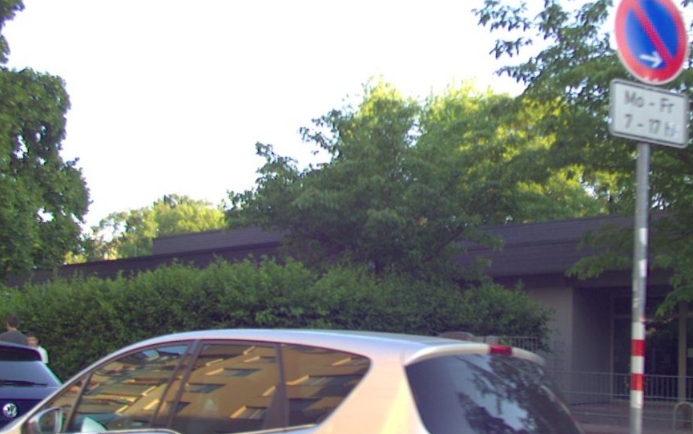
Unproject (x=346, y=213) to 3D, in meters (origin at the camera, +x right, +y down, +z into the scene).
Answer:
(0.00, -0.04, 13.26)

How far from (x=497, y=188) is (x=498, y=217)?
1.50 meters

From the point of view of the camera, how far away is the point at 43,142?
23.7 m

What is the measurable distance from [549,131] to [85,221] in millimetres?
20775

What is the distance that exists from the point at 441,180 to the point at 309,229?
2511 mm

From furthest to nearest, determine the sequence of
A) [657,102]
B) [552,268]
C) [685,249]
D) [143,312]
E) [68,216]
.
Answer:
[68,216] > [552,268] > [143,312] > [685,249] > [657,102]

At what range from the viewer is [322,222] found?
50.4 feet

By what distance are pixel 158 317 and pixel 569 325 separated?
10.3 m

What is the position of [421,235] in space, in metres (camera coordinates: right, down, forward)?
(1.30, 0.32, 13.85)

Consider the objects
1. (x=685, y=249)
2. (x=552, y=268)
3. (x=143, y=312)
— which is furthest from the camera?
(x=552, y=268)

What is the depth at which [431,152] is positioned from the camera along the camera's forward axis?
45.9ft

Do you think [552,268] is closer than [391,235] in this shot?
No

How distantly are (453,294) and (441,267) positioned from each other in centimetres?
69

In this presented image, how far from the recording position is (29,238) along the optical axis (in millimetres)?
19559

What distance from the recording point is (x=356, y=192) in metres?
13.1

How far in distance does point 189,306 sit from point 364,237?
4.60m

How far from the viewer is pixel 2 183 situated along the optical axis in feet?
65.1

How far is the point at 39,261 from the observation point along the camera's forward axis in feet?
75.7

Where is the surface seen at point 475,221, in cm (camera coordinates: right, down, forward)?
(206, 7, 1280)

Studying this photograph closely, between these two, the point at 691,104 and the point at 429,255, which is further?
the point at 429,255

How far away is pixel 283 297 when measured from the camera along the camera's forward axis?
1084cm

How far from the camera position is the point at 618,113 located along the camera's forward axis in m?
4.75

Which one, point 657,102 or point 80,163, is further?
point 80,163
